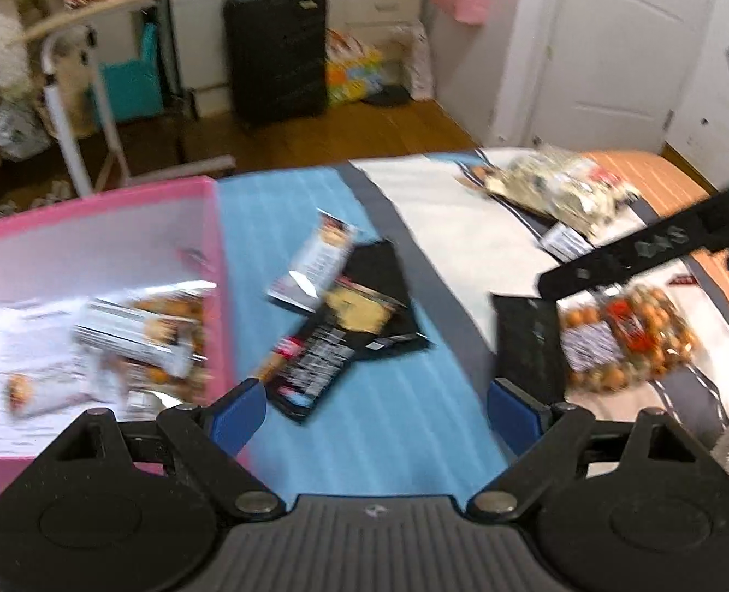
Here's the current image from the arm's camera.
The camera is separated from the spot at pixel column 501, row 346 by 31 centimeters.
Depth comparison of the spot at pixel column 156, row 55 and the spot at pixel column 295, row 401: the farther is the spot at pixel column 156, row 55.
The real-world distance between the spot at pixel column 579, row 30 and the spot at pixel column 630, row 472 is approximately 147 centimeters.
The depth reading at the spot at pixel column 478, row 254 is 38 centimeters.
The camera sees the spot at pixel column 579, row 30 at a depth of 100 centimeters.
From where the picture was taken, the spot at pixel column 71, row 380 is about 27 centimeters away.
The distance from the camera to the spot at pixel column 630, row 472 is 6 centimeters.
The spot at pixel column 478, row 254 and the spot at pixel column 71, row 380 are 38 centimeters apart.
